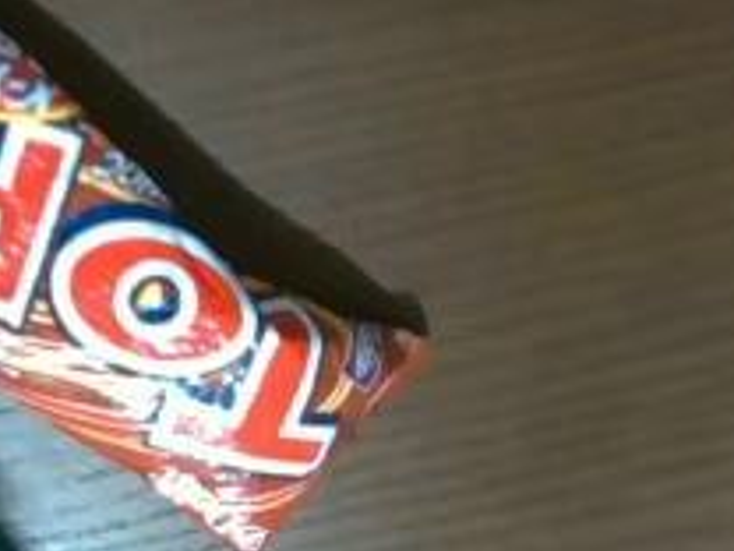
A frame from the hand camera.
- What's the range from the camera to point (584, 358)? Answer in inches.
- 9.1 inches.
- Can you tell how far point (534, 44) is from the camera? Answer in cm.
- I'd say 21.2 centimeters.
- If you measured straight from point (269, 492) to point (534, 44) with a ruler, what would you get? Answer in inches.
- That's roughly 3.5 inches.
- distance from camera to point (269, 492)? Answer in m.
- About 0.194 meters from the camera.
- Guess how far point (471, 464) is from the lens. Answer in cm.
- Approximately 22.9 centimeters.
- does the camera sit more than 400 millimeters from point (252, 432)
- no
